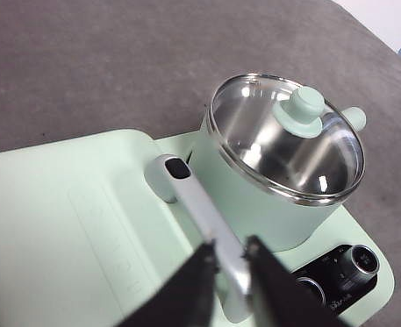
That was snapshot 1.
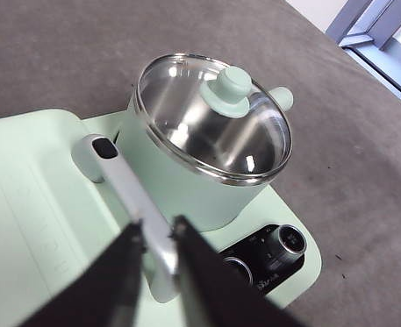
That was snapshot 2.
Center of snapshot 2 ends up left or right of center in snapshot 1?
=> right
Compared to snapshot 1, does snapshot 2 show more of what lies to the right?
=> yes
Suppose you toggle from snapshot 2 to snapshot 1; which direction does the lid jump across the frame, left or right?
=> right
